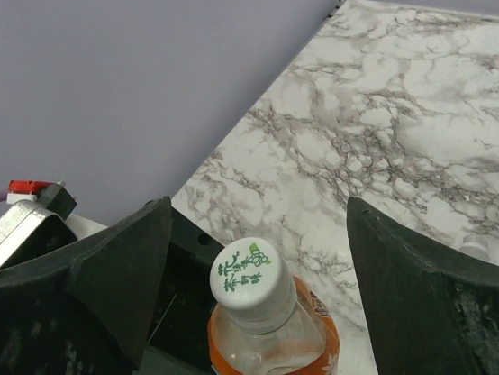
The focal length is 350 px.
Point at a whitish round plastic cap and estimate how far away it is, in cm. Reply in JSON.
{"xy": [253, 287], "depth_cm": 12.6}
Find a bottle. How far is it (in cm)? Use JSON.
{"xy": [271, 327], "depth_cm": 13.9}
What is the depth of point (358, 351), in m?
0.45
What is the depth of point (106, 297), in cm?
9.2
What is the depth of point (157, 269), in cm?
13.1
